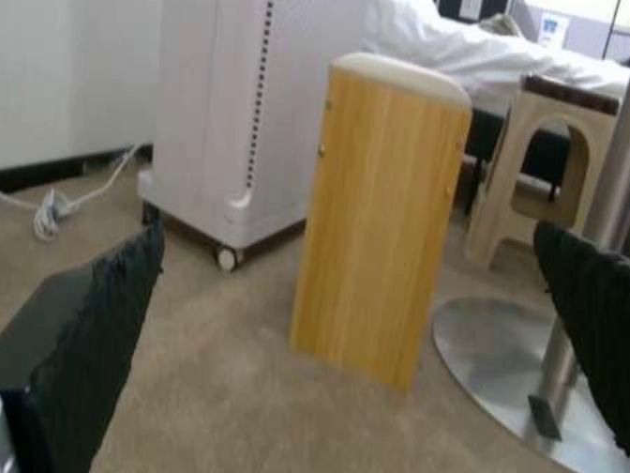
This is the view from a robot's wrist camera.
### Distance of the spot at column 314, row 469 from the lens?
~25.3 inches

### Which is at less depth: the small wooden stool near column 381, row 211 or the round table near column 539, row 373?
the small wooden stool

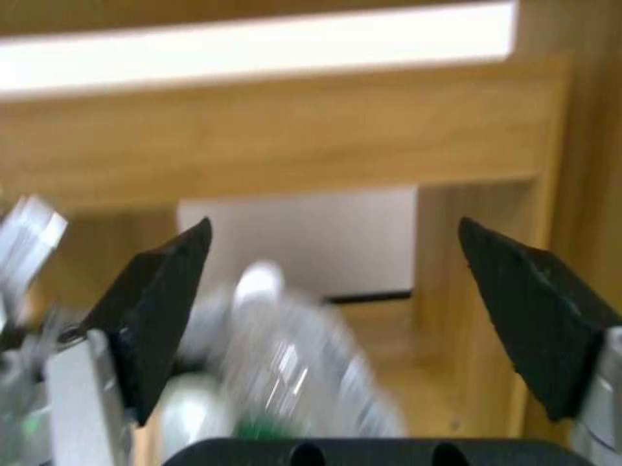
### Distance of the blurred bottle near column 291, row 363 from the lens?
~8.7 inches

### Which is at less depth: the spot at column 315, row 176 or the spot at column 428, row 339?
the spot at column 315, row 176

